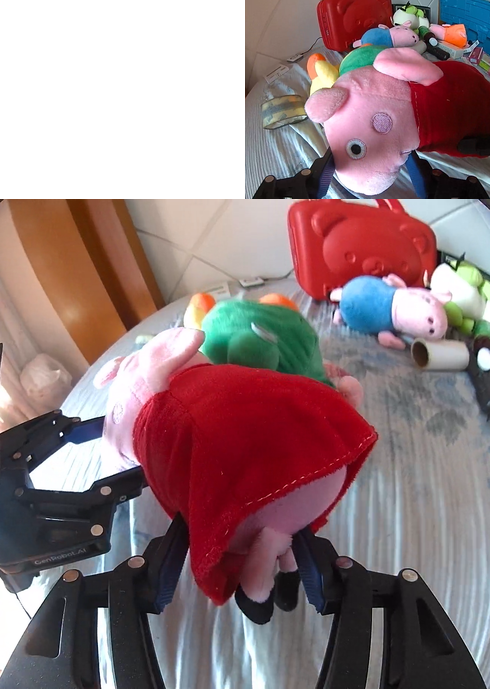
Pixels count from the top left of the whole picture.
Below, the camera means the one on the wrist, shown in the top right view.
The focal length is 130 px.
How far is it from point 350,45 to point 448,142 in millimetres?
447

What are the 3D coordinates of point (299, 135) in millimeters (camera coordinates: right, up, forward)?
(-132, -66, 221)

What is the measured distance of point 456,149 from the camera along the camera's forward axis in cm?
9.3

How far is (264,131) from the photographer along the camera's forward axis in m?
0.24

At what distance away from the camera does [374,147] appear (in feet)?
0.29

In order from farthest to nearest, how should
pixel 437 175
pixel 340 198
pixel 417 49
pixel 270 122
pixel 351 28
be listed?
pixel 351 28 > pixel 417 49 > pixel 270 122 > pixel 340 198 > pixel 437 175

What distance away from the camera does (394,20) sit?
457 mm

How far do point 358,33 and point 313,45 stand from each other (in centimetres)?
30.0

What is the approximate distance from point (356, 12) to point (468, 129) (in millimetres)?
453

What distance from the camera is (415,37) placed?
1.092 feet

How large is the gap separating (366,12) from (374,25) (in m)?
0.06

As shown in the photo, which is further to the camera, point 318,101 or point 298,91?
point 298,91

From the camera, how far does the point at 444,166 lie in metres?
0.15

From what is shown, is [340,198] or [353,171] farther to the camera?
[340,198]

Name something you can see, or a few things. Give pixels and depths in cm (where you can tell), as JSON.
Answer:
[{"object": "tape roll", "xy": [283, 111], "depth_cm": 20.1}, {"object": "yellow duck plush", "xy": [322, 74], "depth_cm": 18.5}, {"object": "red dress", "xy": [458, 106], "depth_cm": 8.9}, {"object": "blue crate", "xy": [484, 27]}]

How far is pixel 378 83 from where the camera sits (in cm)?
9.7

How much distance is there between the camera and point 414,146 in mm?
90

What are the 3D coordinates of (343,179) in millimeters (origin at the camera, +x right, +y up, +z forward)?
(-21, -66, 93)
